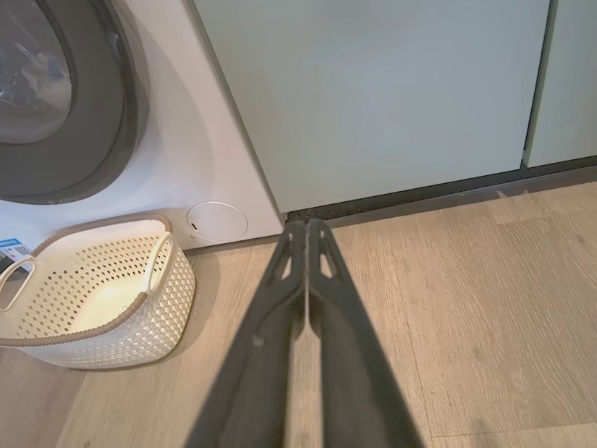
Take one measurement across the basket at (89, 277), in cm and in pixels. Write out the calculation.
Real size ≈ 25.2 cm
Endpoints: (85, 225), (96, 368)
Apparent size = √((96 − 85)² + (368 − 225)²) = 143 px
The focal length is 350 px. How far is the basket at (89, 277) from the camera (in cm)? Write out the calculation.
Depth = focal length × real size ÷ apparent size = 350 × 25.2 ÷ 143 = 61.7 cm
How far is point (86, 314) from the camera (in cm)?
67.4
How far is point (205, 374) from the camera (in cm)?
53.2
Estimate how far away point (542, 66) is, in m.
0.461
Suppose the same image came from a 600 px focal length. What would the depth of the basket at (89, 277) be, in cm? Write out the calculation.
Depth = focal length × real size ÷ apparent size = 600 × 25.2 ÷ 143 = 105.7 cm
